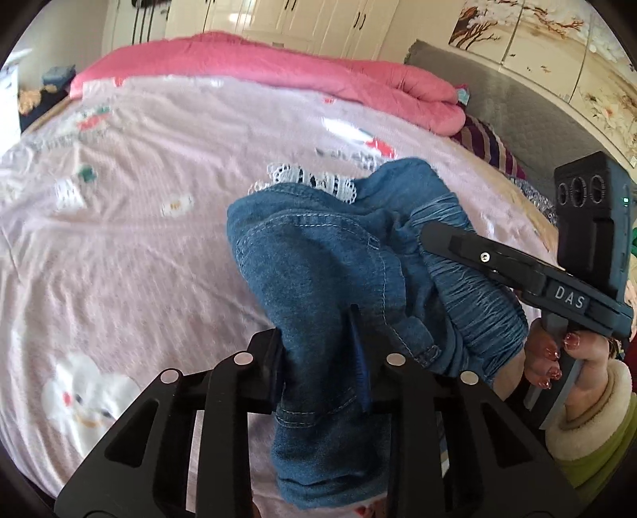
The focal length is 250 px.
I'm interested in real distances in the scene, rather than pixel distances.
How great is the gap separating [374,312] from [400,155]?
1.387 ft

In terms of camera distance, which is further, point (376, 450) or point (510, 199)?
point (510, 199)

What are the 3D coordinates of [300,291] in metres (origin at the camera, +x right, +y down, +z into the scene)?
(-0.007, 0.016, 0.103)

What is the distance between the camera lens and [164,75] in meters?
0.420

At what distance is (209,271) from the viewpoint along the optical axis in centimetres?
16.8

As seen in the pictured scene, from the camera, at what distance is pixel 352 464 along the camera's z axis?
0.263 ft

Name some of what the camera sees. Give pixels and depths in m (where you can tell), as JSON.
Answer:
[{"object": "pink bedsheet", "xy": [119, 238], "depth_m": 0.160}, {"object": "grey headboard", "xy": [517, 116]}, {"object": "pink quilt", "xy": [278, 67], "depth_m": 0.531}]

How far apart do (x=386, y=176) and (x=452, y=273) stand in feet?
0.304

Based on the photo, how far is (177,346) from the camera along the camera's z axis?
0.126 meters

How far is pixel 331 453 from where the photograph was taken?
0.080m

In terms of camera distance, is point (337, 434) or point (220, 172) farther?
point (220, 172)

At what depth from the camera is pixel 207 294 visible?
156mm

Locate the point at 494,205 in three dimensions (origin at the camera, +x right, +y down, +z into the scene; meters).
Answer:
(0.405, -0.114, 0.448)

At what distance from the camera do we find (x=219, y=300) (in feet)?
0.512

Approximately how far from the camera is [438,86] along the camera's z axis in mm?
881

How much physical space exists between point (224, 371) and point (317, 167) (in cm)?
29.5

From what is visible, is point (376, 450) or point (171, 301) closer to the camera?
point (376, 450)

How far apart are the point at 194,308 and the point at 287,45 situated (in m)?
2.780
